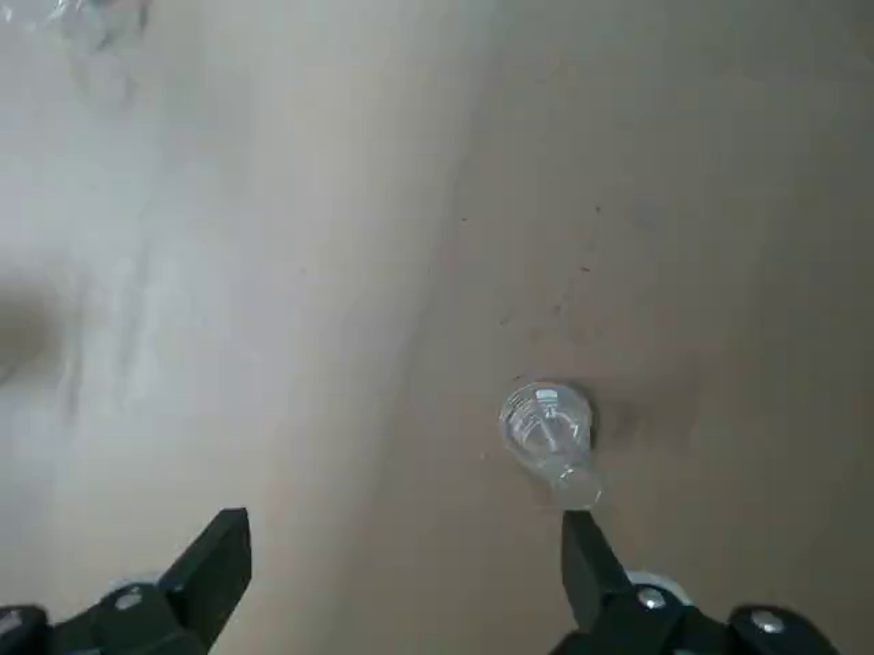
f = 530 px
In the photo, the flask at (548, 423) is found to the right of the gripper.
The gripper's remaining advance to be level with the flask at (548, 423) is 13.6 in.
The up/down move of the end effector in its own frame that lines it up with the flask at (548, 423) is 3.0 in down.
